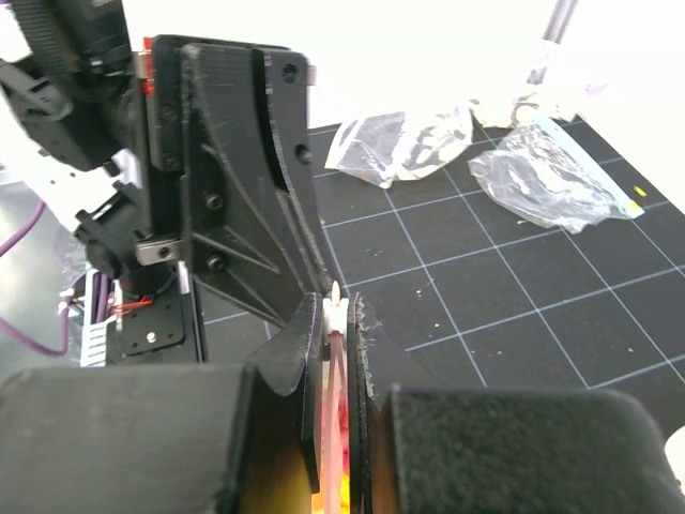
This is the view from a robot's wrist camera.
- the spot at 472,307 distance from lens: 51.9 cm
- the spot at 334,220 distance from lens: 60.3 cm
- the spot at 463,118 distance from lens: 63.1 cm
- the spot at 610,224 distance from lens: 59.9 cm
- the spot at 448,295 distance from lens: 53.0 cm
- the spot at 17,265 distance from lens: 55.7 cm
